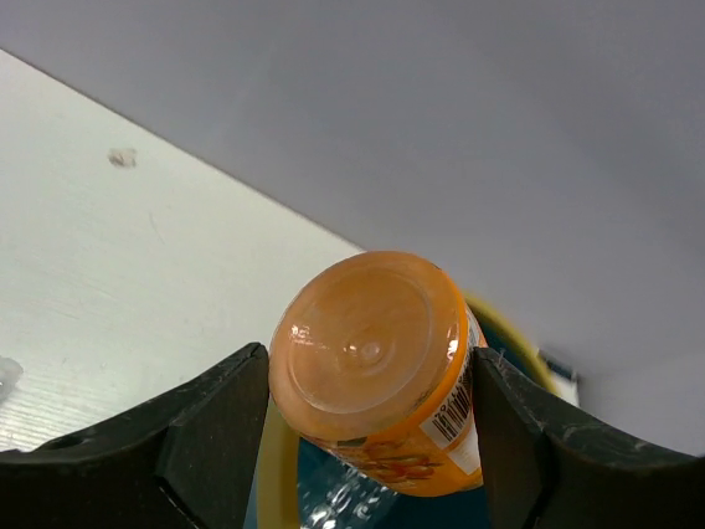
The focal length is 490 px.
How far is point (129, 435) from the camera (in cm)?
7.8
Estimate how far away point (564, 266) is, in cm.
69.0
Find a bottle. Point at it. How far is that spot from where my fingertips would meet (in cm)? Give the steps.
Where the fingertips would meet: at (370, 357), depth: about 14.9 cm
Bottle: at (374, 342), depth: about 14.3 cm
Forward = object depth - fingertip depth = 14.3 - 14.9 = -0.6 cm
Right of the fingertips: about 0.1 cm
Down from the fingertips: about -0.5 cm
Straight-line distance = sqrt(forward^2 + right^2 + down^2) = sqrt((-0.6)^2 + 0.1^2 + (-0.5)^2) = 0.8 cm
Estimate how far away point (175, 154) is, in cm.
55.4
